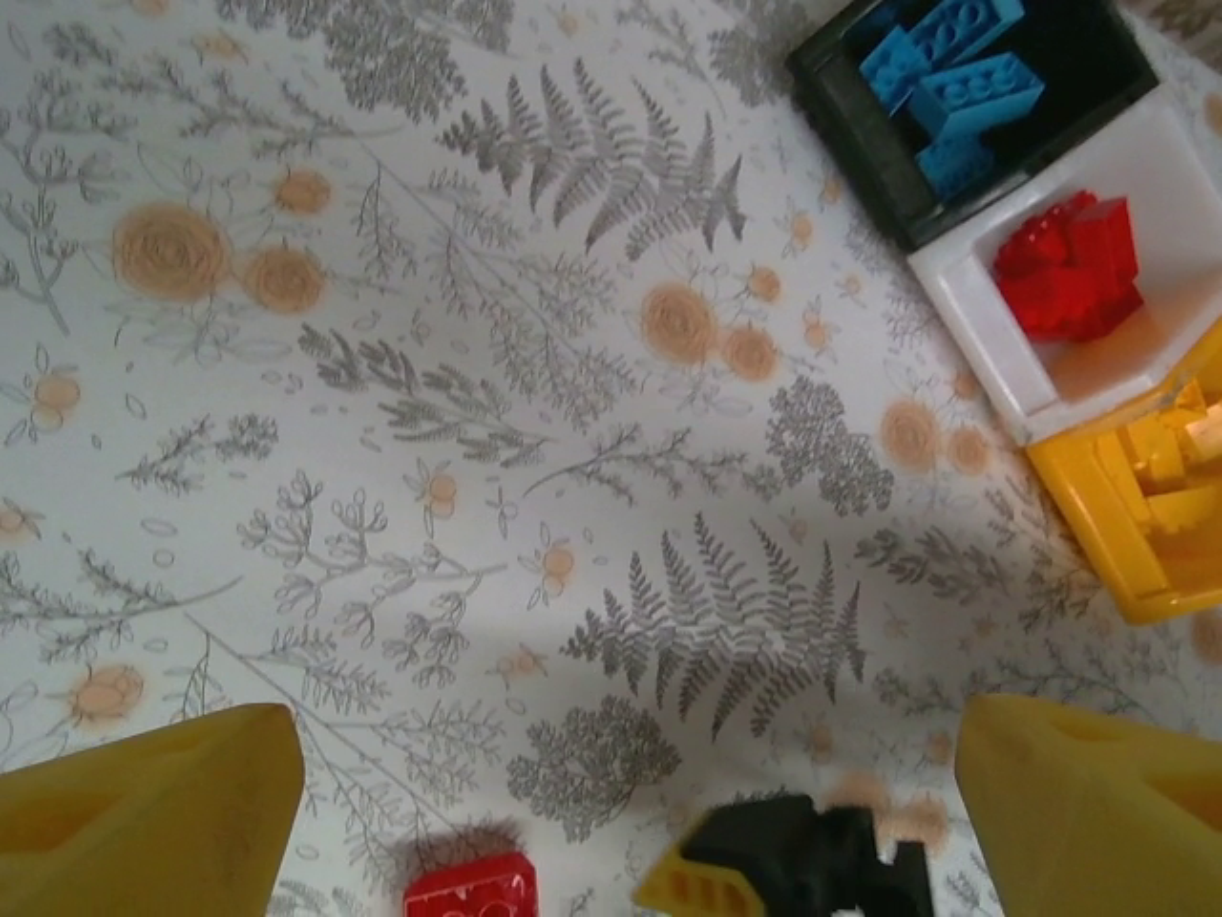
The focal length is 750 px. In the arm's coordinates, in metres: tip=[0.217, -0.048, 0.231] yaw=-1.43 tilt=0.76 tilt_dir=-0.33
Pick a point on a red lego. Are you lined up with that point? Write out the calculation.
Red lego: pixel (493, 887)
Going straight down, the gripper lands at: (409, 657)
Offset right in the picture ≈ 0.032 m
Offset up in the picture ≈ -0.083 m
Picture right, in the arm's axes = (cos(yaw), sin(yaw)) = (cos(-1.43), sin(-1.43)) = (0.140, -0.990)
Picture up, in the arm's axes = (-sin(yaw), cos(yaw)) = (0.990, 0.140)
Move = offset right × picture right + offset up × picture up = 0.032 × (0.140, -0.990) + (-0.083) × (0.990, 0.140) = (-0.078, -0.043) m
Goal = tip + move = (0.217, -0.048) + (-0.078, -0.043) = (0.139, -0.091) m
Length of the move = √((-0.078)² + (-0.043)²) = 0.089 m
Lined up (within 0.02 m)? 0.089 ≥ 0.02, so no
